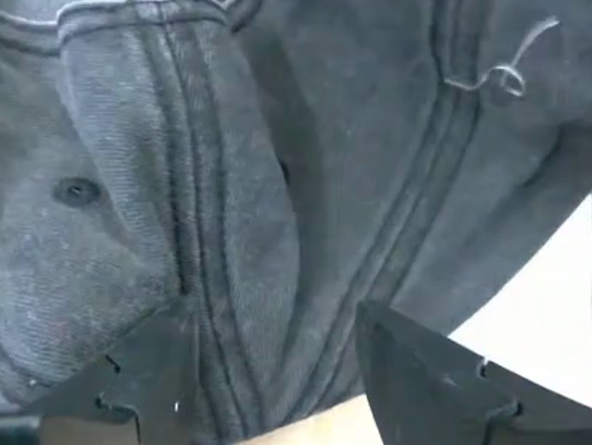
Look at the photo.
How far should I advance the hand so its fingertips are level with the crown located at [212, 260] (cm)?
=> 3 centimetres
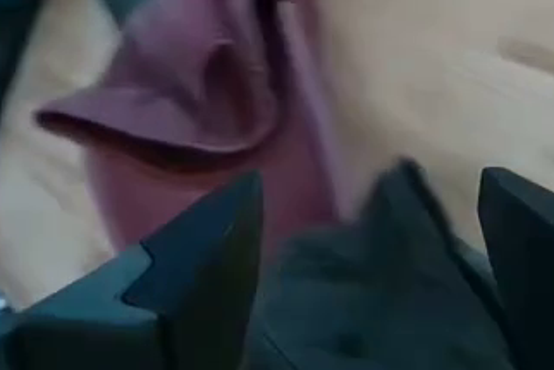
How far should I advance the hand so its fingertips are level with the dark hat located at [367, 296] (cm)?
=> 12 centimetres
